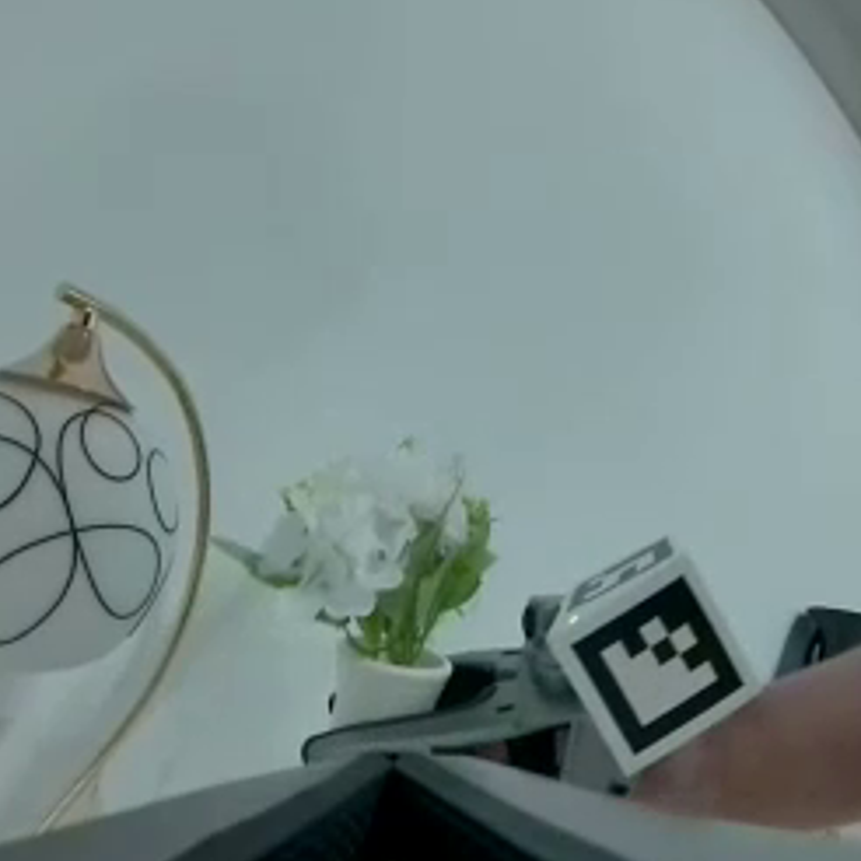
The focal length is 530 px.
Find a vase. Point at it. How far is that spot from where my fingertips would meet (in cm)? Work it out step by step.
Where the fingertips would meet: pixel (416, 734), depth ≈ 11.0 cm
Vase: pixel (372, 691), depth ≈ 23.7 cm
Ahead = object depth - fingertip depth = 23.7 - 11.0 = 12.7 cm
Right of the fingertips ≈ -1.1 cm
Down from the fingertips ≈ 4.0 cm
Distance = √(ahead² + right² + down²) = √(12.7² + (-1.1)² + 4.0²) = 13.4 cm
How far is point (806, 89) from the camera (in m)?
0.894
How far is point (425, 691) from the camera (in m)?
0.237
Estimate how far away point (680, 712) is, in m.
0.174
